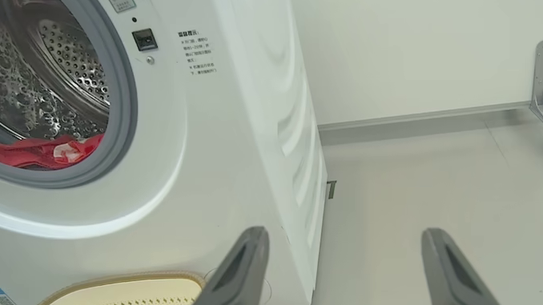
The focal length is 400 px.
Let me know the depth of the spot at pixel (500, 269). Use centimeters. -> 60.4 cm
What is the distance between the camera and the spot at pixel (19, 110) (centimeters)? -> 68.8 cm
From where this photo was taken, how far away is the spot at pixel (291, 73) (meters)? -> 0.749 m
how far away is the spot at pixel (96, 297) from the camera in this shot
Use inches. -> 24.4 in
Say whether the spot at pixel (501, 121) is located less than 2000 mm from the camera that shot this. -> yes
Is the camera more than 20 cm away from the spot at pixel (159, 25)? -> yes
